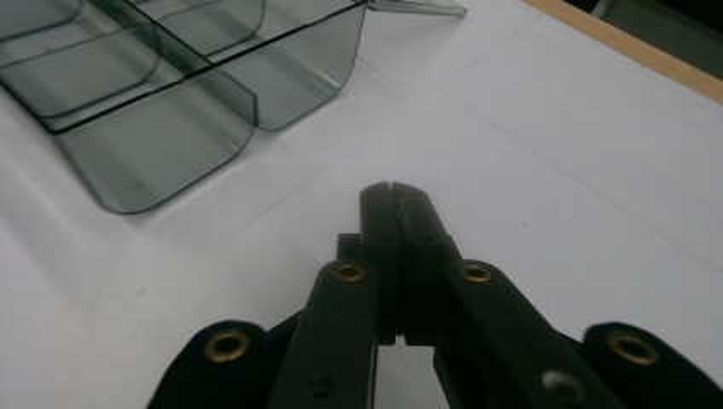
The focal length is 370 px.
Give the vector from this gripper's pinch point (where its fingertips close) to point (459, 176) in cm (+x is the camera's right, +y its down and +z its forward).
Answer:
(3.7, -1.6, 5.4)

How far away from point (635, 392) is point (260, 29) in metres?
0.203

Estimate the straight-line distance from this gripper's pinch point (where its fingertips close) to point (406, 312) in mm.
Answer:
36

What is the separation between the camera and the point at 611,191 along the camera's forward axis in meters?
0.176

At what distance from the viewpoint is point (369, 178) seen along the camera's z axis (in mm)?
155

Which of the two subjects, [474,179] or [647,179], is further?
[647,179]

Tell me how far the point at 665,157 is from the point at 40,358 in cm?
28.1

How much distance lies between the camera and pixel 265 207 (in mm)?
138

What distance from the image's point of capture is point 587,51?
0.254 metres

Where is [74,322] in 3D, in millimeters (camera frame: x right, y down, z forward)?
(-81, 34, 105)

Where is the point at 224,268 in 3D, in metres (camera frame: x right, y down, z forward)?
(-0.044, 0.021, 0.122)

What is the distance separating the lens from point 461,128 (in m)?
0.184

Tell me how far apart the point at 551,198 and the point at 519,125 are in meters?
0.048

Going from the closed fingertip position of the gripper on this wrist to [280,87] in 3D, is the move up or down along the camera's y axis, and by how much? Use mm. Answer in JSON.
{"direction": "up", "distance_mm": 49}

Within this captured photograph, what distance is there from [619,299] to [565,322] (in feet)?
0.098

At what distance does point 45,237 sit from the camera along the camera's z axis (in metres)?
0.117

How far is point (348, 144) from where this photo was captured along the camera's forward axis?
0.538 feet

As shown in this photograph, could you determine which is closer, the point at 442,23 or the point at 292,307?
the point at 292,307

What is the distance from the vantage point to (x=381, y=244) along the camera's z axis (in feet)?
0.263

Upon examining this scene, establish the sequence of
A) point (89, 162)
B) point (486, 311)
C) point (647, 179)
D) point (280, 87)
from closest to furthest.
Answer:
point (486, 311), point (89, 162), point (280, 87), point (647, 179)

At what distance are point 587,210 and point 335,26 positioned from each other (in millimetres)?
136

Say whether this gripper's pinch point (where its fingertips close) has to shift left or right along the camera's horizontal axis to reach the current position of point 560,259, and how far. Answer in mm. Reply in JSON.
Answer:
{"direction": "right", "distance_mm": 73}

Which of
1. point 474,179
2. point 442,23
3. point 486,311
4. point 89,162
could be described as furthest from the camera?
point 442,23

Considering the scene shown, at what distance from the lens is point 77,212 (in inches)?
4.87

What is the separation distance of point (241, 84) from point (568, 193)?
0.491 feet

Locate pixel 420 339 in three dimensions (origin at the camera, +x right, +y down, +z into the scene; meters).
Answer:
(0.014, 0.029, 0.080)
